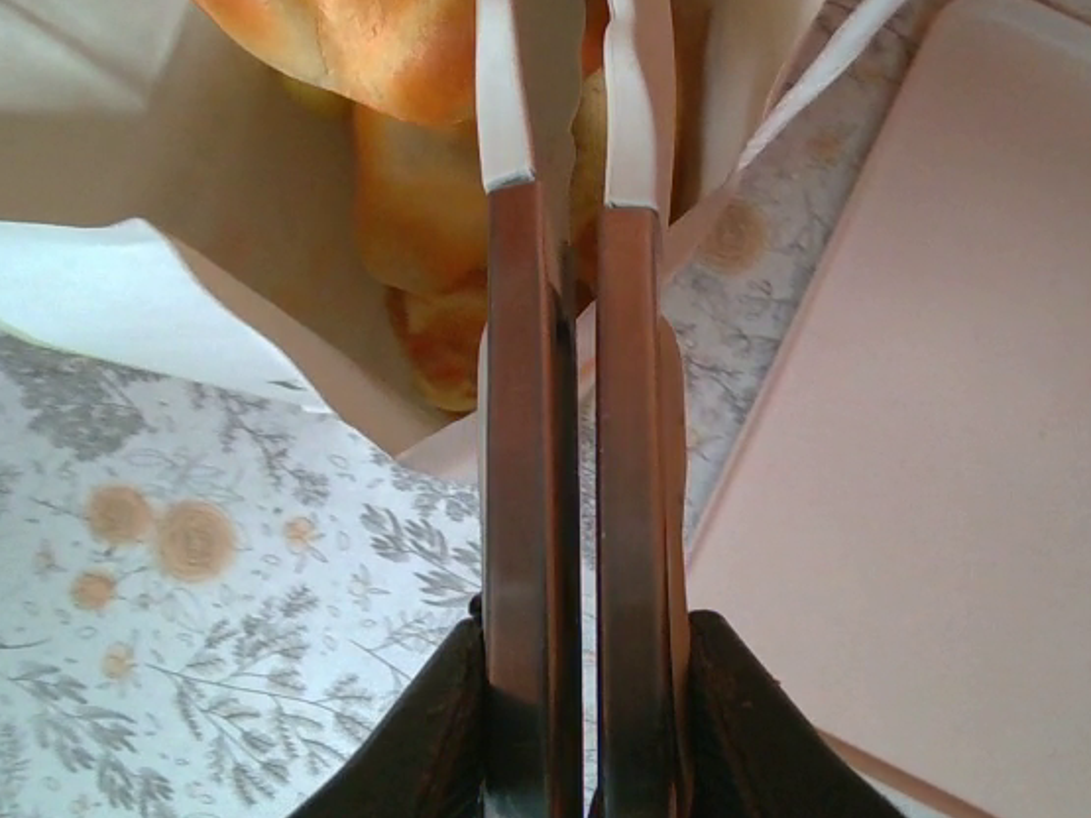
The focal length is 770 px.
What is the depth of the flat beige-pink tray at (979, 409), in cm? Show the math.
Actual size ≈ 39.2 cm
Opposite edges: (941, 12), (941, 807)
Size in the image = 807 - 12 = 795 px
Distance from the camera = focal length × actual size / size in the image = 770 × 39.2 / 795 = 38.0 cm
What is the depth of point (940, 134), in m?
0.386
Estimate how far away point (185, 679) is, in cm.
36.9
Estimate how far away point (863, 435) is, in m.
0.372
